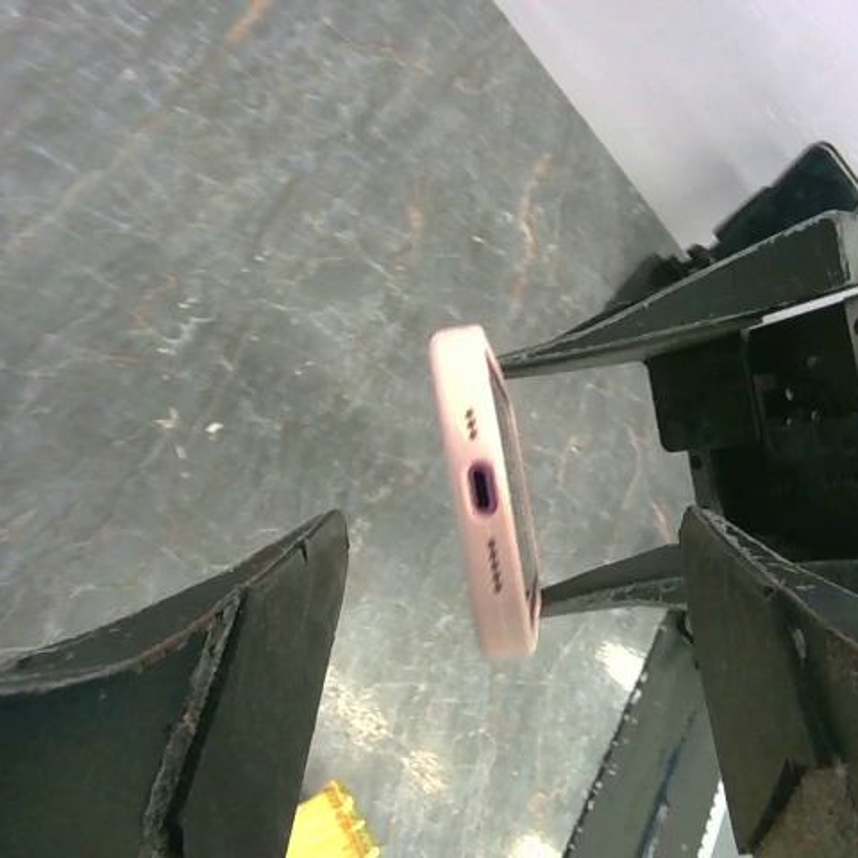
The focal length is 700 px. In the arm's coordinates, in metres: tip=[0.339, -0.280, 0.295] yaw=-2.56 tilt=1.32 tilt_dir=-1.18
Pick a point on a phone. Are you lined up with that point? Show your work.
Phone: at (476, 412)
Going straight down, the gripper lands at: (512, 518)
Error right in the image ≈ -0.012 m
Error up in the image ≈ 0.021 m
Image right, in the arm's axes = (cos(yaw), sin(yaw)) = (cos(-2.56), sin(-2.56)) = (-0.836, -0.549)
Image up, in the arm's axes = (-sin(yaw), cos(yaw)) = (0.549, -0.836)
Move = error right × image right + error up × image up = -0.012 × (-0.836, -0.549) + 0.021 × (0.549, -0.836) = (0.022, -0.011) m
Goal = tip + move = (0.339, -0.280) + (0.022, -0.011) = (0.361, -0.291) m
Distance to move = √(0.022² + (-0.011)²) = 0.025 m
Lined up (within 0.02 m)? 0.025 ≥ 0.02, so no
